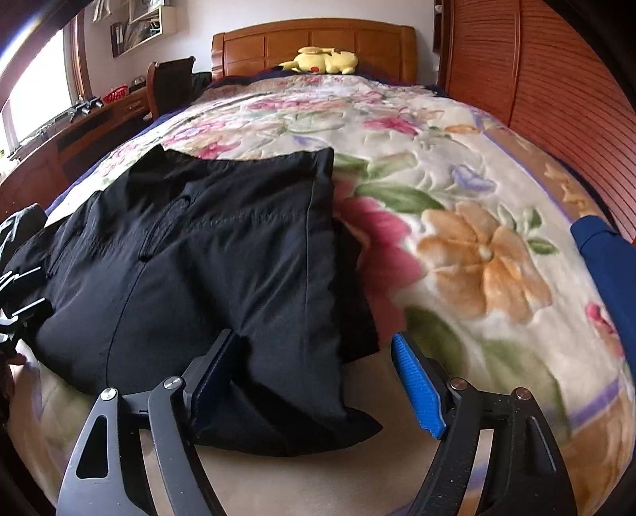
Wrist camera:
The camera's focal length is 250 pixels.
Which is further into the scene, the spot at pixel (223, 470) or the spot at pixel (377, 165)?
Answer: Comparing the spot at pixel (377, 165) and the spot at pixel (223, 470), the more distant object is the spot at pixel (377, 165).
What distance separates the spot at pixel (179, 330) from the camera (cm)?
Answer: The scene depth at the spot at pixel (179, 330) is 12.0 cm.
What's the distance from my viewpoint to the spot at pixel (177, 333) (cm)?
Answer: The spot at pixel (177, 333) appears at a camera distance of 11.9 cm.
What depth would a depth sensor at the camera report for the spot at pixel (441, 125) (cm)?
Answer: The spot at pixel (441, 125) appears at a camera distance of 45.7 cm.
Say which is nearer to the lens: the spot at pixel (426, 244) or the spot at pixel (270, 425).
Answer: Between the spot at pixel (426, 244) and the spot at pixel (270, 425), the one more in the foreground is the spot at pixel (270, 425).
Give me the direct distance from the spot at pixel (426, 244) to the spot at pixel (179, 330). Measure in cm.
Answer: The spot at pixel (179, 330) lies at a distance from the spot at pixel (426, 244) of about 19.2 cm.
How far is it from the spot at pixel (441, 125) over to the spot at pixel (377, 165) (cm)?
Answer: The spot at pixel (441, 125) and the spot at pixel (377, 165) sit about 33.1 cm from each other.
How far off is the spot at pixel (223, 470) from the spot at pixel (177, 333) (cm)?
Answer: A string stretched from the spot at pixel (177, 333) to the spot at pixel (223, 470) would measure 8.2 cm.
